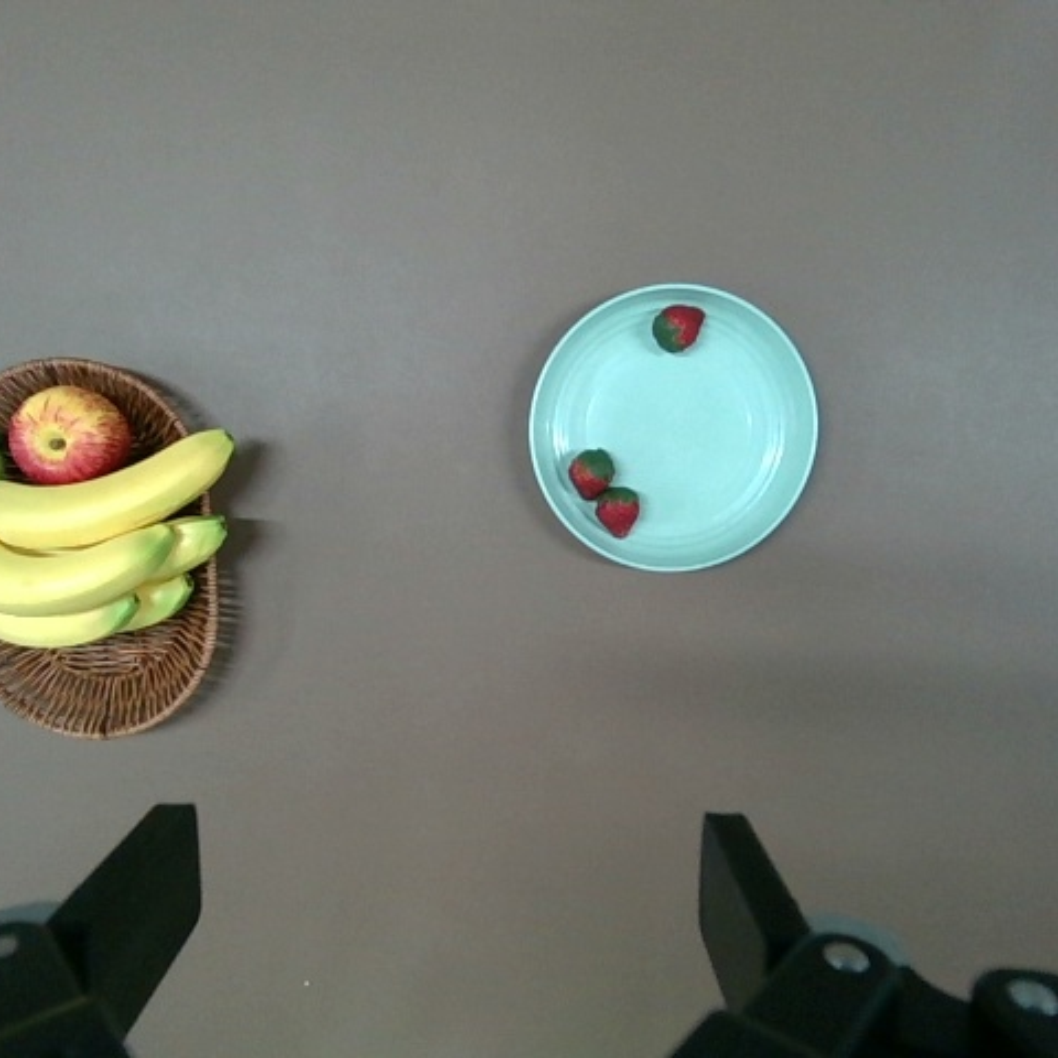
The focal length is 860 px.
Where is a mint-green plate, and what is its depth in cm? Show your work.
Location: (706, 428)
Opposite edges: (530, 427), (816, 427)
Apparent size = 816 − 530 = 286 px
Physical size ≈ 19.8 cm
Depth = focal length × physical size ÷ apparent size = 860 × 19.8 ÷ 286 = 59.5 cm
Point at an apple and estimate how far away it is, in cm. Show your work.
Location: (69, 435)
Opposite edges: (70, 386), (70, 481)
Apparent size = 481 − 386 = 95 px
Physical size ≈ 6.4 cm
Depth = focal length × physical size ÷ apparent size = 860 × 6.4 ÷ 95 = 57.9 cm
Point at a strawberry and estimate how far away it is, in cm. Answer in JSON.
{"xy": [677, 325], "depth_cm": 57.9}
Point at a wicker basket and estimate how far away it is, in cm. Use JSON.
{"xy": [128, 682], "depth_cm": 65.3}
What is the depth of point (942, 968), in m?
0.655
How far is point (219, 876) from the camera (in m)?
0.683
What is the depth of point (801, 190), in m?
0.594
